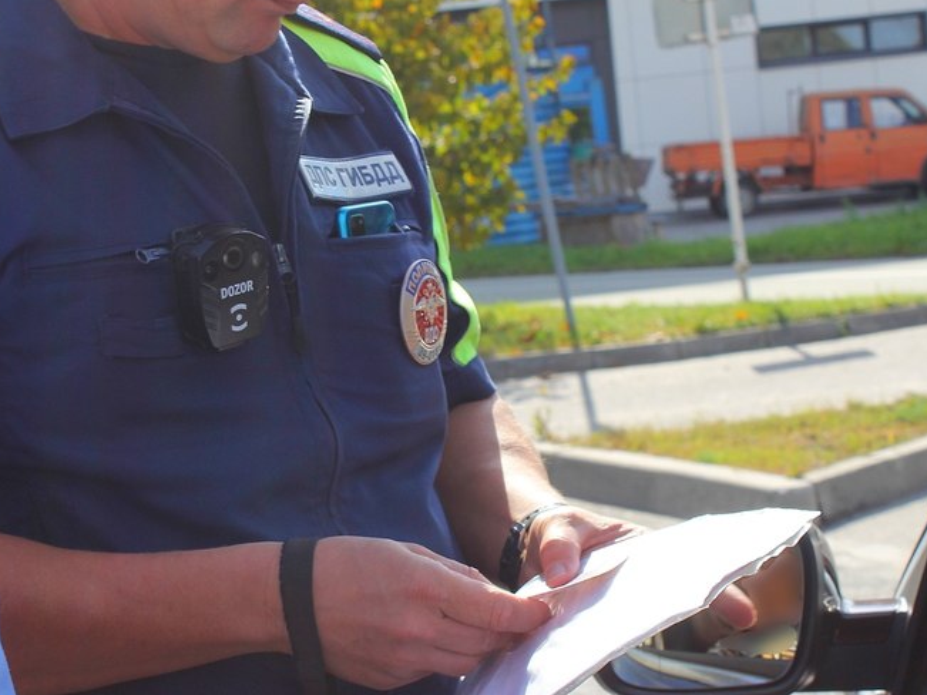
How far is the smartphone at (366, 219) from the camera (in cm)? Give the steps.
Edges: (336, 224), (396, 214)
Physical size parallel to the image plane: about 7.8 cm
Size in the image = sqrt((396 - 336)^2 + (224 - 214)^2) = 61 px
Focal length: about 1610 px
Depth = focal length * physical size / size in the image = 1610 * 7.8 / 61 = 205.9 cm
